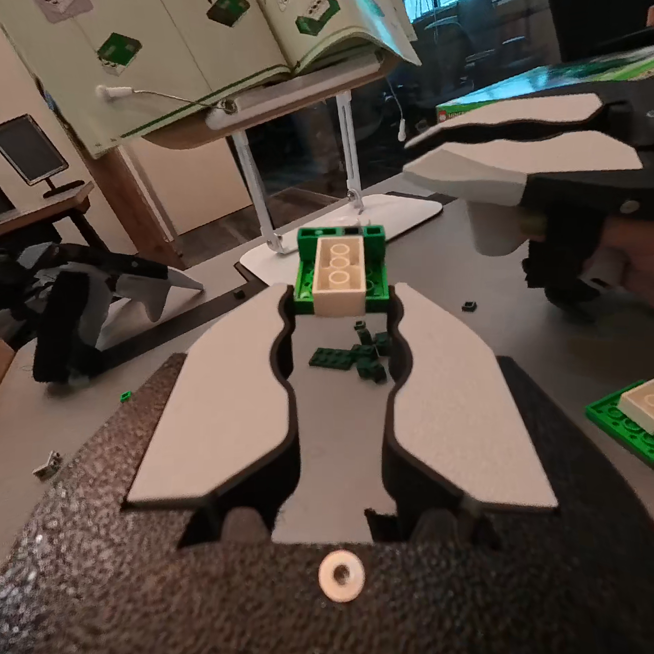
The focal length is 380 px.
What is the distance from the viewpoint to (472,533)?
0.07 meters

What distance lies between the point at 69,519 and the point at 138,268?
1.168ft

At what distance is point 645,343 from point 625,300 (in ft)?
0.14

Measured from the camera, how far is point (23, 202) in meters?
2.94

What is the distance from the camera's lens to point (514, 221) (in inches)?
6.92

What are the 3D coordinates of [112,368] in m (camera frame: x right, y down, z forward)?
(-0.198, 0.038, 0.356)

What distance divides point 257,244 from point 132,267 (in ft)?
0.64

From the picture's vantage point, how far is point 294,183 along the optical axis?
3976 millimetres

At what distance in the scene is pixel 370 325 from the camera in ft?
0.95

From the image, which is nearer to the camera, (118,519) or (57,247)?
(118,519)

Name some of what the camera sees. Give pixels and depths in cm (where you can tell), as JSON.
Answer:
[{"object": "small assembly", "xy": [338, 273], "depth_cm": 12.0}, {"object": "set box", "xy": [569, 73]}, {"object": "grey table", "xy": [637, 361], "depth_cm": 19.0}, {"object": "white stand", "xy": [350, 214], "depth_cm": 49.2}]

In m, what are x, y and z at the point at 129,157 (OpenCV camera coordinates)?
(-1.676, -1.446, 3.199)

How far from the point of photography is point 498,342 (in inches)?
9.15

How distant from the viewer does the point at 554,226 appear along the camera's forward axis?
16.6cm

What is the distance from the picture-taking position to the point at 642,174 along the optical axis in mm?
135
